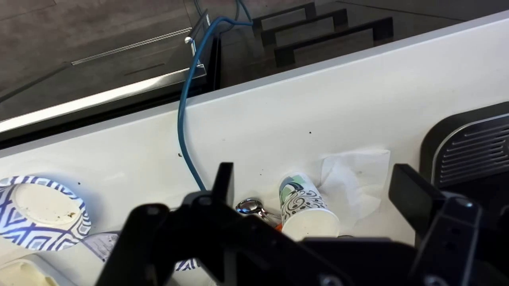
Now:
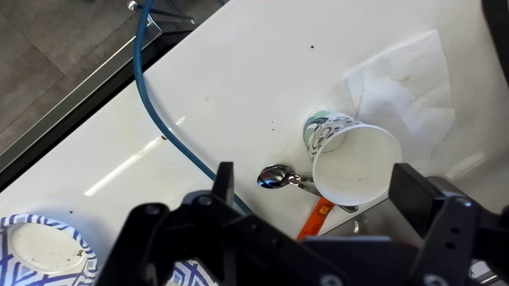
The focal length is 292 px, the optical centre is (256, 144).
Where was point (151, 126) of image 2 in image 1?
[174, 144]
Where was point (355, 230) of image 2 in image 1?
hidden
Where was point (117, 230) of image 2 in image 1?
[110, 207]
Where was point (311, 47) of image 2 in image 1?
[309, 132]
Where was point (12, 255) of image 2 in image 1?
[11, 201]
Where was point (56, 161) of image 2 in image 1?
[85, 144]
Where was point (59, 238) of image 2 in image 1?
[59, 198]
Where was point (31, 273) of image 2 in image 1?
[22, 218]
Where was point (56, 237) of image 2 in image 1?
[56, 197]
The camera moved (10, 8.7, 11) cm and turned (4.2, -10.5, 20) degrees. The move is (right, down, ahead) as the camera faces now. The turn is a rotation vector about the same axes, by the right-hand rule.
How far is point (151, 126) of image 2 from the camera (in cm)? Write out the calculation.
Match in image 1: (174, 144)
Lens distortion: small
Corrected for the turn = (174, 144) rotated by (-4.2, 10.5, -20) degrees = (237, 183)
Parallax in x = 237 - 151 = 86 px
Pixels from centre = 237 - 256 = -19 px
Depth = (focal length × move right - pixels from centre × move ahead) / parallax = (292 × 10 - (-19) × 11) / 86 = (2920 - (-209)) / 86 = 3129 / 86 = 36.4 cm
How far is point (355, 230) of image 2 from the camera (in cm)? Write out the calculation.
Match in image 1: hidden, so can't triangulate
Estimated depth ≈ 44.7 cm
